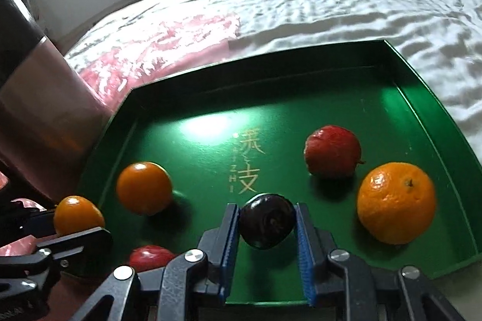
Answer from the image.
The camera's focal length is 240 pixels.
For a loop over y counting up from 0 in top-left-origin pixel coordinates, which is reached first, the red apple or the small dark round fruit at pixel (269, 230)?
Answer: the red apple
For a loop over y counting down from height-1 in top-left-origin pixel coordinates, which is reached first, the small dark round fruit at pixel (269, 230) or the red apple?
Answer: the small dark round fruit
